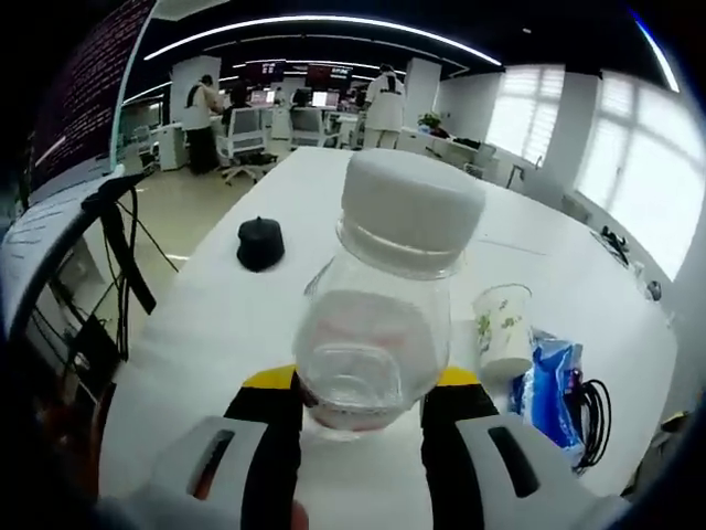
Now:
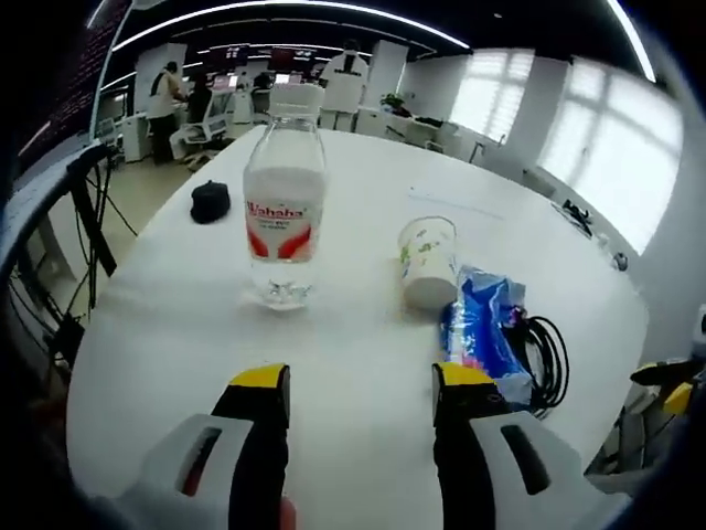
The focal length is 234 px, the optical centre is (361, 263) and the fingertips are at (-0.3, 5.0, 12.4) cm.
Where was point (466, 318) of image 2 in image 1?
[533, 388]
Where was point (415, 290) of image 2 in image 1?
[495, 365]
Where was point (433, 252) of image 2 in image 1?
[516, 328]
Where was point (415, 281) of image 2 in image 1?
[498, 360]
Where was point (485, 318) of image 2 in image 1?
[551, 388]
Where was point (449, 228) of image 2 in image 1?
[526, 294]
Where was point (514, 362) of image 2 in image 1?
[573, 433]
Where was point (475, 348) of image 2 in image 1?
[541, 419]
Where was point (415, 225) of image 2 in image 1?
[495, 293]
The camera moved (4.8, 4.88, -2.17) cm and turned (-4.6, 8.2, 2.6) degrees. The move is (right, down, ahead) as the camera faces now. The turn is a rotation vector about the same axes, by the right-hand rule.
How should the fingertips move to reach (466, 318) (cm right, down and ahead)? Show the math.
In image 1: (533, 388)
Lens distortion: too large to triangulate
Depth ~ 20.8 cm
Right of the camera ~ 10.3 cm
Down from the camera ~ 5.4 cm
From the fingertips = (right, down, depth) - fingertips = (10.3, 5.4, 20.8) - (-0.3, 5.0, 12.4) = (10.6, 0.4, 8.4) cm
Is that point where the fingertips would close? no
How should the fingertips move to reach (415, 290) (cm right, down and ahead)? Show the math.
In image 1: (495, 365)
Lens distortion: too large to triangulate
Depth ~ 21.8 cm
Right of the camera ~ 5.2 cm
Down from the camera ~ 2.7 cm
From the fingertips = (right, down, depth) - fingertips = (5.2, 2.7, 21.8) - (-0.3, 5.0, 12.4) = (5.5, -2.3, 9.4) cm
Is that point where the fingertips would close? no
